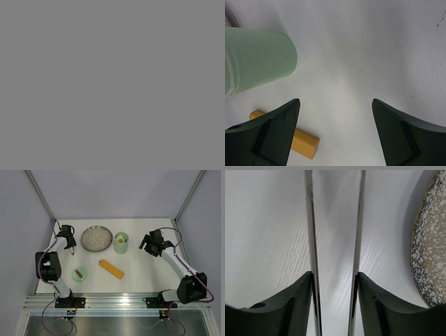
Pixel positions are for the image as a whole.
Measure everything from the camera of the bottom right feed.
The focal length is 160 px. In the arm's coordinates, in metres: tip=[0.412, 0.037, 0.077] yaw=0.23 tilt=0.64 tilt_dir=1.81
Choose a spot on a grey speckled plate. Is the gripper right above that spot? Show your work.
Grey speckled plate: pixel (444, 238)
Where the gripper would land: (336, 259)
Error right in the picture ≈ 0.132 m
Error up in the picture ≈ 0.032 m
Picture right, in the arm's axes = (cos(yaw), sin(yaw)) = (cos(0.23), sin(0.23)) = (0.974, 0.228)
Picture up, in the arm's axes = (-sin(yaw), cos(yaw)) = (-0.228, 0.974)
Move = error right × picture right + error up × picture up = 0.132 × (0.974, 0.228) + 0.032 × (-0.228, 0.974) = (0.121, 0.061) m
Goal = tip + move = (0.412, 0.037) + (0.121, 0.061) = (0.533, 0.098) m
Distance to move = √(0.121² + 0.061²) = 0.136 m
Lined up (within 0.02 m)? 0.136 ≥ 0.02, so no
